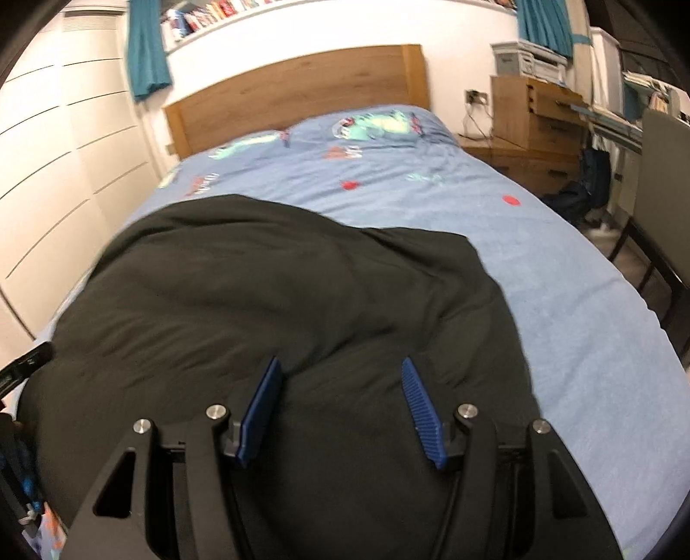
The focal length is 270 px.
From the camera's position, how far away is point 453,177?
1.769 ft

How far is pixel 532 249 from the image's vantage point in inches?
11.91

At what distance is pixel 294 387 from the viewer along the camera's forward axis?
4.32 inches

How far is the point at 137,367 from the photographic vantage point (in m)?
0.101

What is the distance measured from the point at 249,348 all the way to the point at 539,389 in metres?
0.218

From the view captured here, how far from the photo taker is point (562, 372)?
0.537 feet

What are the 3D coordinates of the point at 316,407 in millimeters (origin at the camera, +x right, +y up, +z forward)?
(-12, -53, 103)

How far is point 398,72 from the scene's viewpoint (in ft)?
3.618

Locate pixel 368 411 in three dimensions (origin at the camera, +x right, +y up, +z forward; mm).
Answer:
(10, -55, 102)

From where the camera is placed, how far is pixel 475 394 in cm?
11.1

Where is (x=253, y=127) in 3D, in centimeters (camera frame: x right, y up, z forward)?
(-51.9, 88.9, 129.3)

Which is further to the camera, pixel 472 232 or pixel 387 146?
pixel 387 146

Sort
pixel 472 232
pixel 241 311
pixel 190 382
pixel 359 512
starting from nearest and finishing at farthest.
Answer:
pixel 359 512 < pixel 190 382 < pixel 241 311 < pixel 472 232

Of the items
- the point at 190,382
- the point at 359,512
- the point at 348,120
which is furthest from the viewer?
the point at 348,120

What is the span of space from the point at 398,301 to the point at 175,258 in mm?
148

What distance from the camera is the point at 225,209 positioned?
0.192m

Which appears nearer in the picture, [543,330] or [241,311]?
[241,311]

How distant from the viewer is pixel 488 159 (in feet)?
3.579

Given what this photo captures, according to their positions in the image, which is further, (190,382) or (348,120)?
(348,120)

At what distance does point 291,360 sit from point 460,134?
5.344 ft

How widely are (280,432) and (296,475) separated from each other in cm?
1.9

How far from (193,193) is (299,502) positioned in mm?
965

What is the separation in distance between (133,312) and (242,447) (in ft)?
0.394
